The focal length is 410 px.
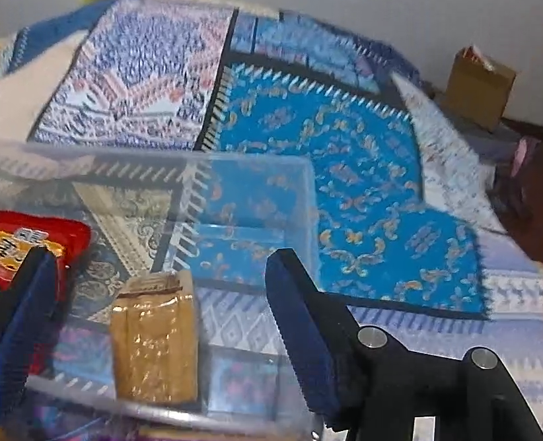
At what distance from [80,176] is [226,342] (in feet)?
0.629

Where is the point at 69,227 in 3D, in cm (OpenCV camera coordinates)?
(-14.0, 0.8, 26.2)

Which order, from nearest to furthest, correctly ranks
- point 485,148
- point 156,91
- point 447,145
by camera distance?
point 156,91 → point 447,145 → point 485,148

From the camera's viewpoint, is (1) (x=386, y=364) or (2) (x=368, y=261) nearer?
(1) (x=386, y=364)

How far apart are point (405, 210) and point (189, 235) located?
18.6 cm

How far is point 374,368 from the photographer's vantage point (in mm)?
77

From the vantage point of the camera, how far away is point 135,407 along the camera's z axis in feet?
0.540

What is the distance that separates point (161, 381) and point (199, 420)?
2.6cm

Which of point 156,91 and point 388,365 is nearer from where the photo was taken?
point 388,365

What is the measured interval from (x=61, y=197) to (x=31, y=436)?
198 millimetres

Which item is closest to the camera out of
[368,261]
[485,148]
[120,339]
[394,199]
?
[120,339]

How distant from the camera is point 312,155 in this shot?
384mm

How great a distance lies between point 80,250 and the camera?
0.848 feet

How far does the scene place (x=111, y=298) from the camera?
10.31 inches

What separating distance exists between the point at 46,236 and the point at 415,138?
0.382 m

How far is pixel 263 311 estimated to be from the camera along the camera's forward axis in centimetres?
27.2

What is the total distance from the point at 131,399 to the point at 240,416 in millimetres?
86

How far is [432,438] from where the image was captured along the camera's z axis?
0.228 metres

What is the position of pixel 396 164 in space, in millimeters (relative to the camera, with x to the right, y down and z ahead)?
(131, -53, 408)

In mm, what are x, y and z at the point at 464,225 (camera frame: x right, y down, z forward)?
(183, 11, 355)

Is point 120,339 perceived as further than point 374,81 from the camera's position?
No

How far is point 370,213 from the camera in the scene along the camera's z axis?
0.330 metres

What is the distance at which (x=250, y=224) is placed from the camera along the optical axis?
0.309m
